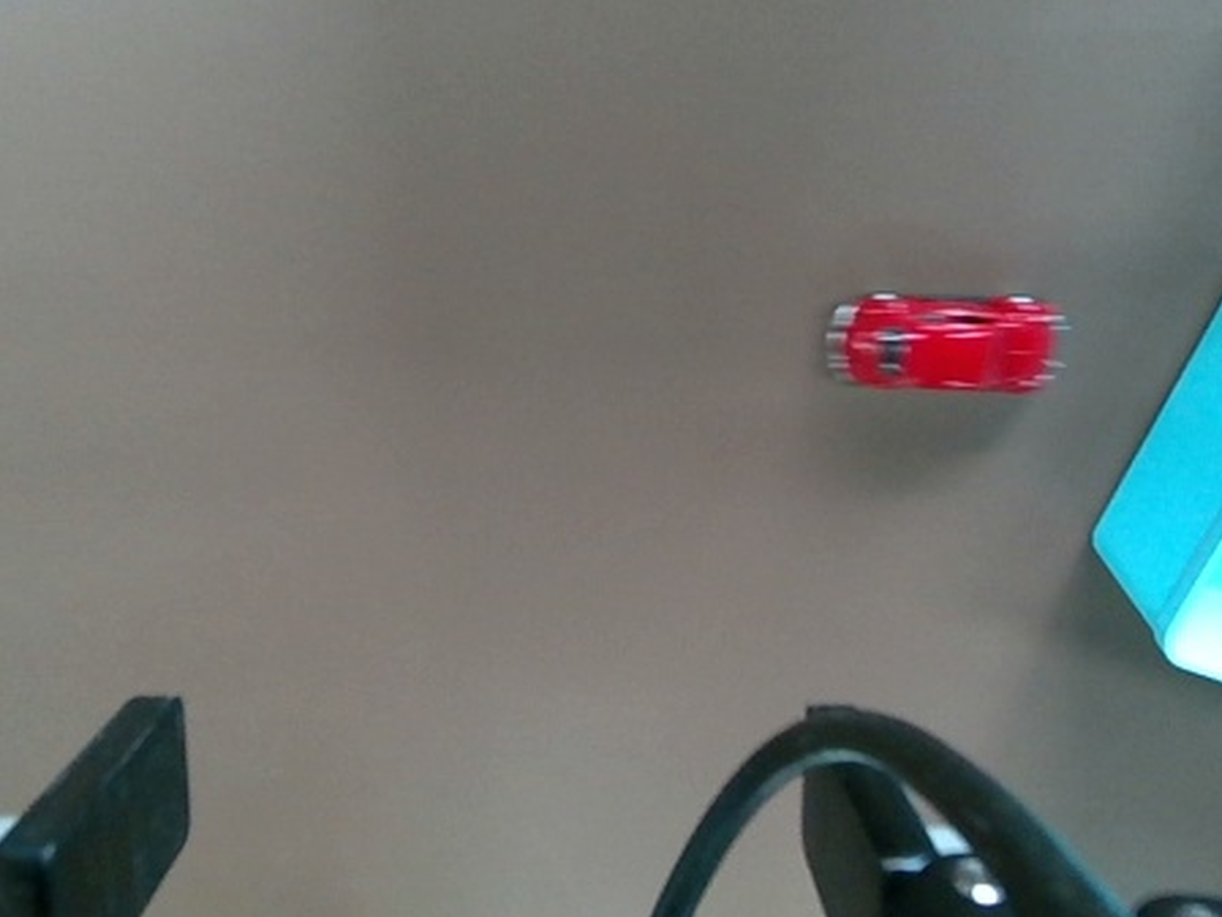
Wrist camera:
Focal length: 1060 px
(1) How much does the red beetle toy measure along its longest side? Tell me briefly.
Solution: Somewhere around 106 millimetres.
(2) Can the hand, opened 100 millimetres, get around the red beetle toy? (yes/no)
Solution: yes
